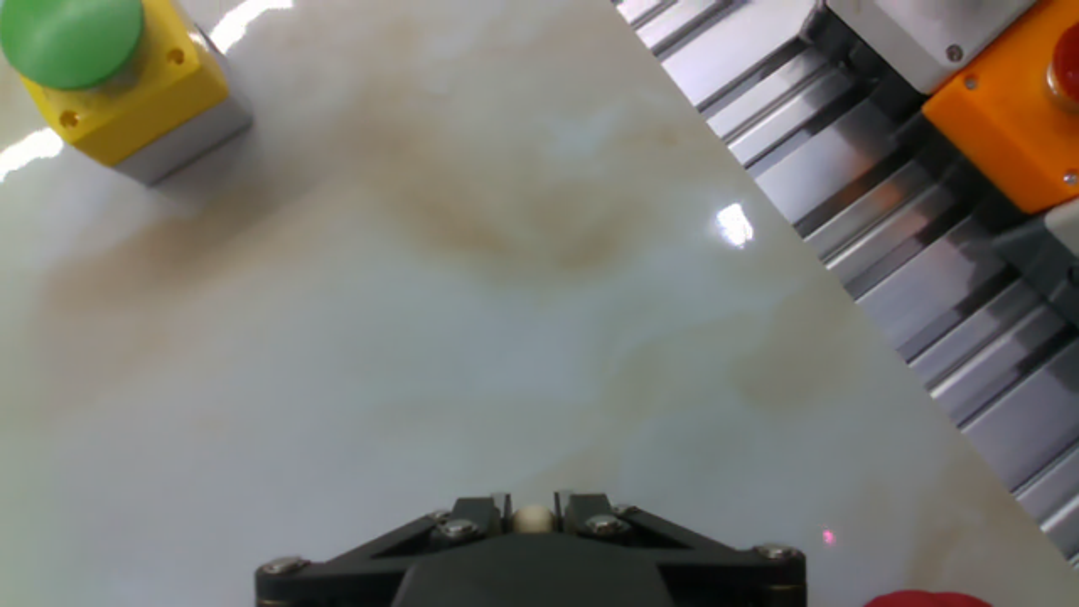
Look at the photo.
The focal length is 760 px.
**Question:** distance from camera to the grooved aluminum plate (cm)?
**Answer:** 37.7 cm.

